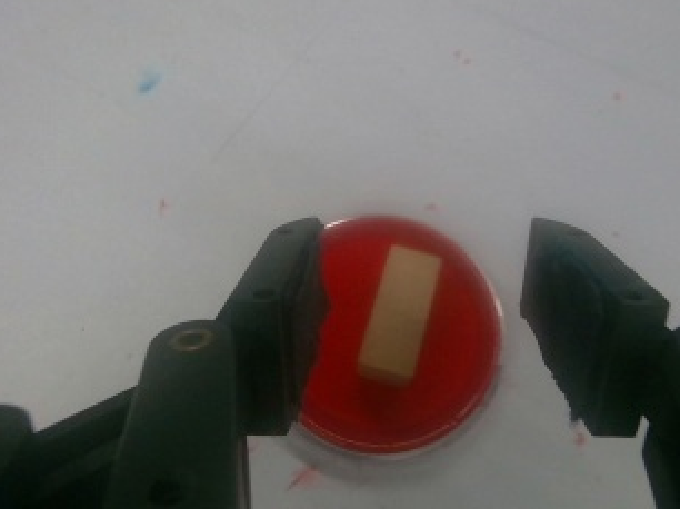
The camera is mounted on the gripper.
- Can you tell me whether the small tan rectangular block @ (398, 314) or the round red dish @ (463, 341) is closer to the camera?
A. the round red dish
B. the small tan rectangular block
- B. the small tan rectangular block
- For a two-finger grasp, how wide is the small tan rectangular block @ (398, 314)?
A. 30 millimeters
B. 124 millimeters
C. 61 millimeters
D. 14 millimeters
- D. 14 millimeters
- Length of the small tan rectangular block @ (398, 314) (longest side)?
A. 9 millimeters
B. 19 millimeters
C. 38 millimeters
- C. 38 millimeters
